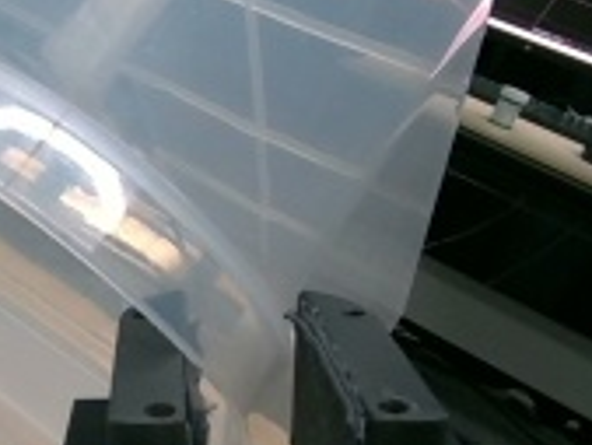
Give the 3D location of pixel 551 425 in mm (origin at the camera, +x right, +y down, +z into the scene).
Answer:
(638, 518, 1999)

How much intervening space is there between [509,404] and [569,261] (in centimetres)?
43.8

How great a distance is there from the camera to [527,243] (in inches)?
72.52

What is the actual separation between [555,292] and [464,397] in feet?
1.154

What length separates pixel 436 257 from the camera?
189.7 centimetres

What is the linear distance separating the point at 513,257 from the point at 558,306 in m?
0.153

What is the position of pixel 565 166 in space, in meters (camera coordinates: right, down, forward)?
(0.353, -0.071, 1.095)

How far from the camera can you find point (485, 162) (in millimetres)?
1054

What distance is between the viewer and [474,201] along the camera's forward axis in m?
1.849

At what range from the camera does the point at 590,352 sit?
159.4cm

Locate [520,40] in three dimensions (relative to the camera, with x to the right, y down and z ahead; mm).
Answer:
(403, -330, 1523)

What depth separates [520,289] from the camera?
1.866 meters

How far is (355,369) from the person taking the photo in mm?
86

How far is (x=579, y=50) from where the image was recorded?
1.500 metres

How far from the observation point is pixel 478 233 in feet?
6.107
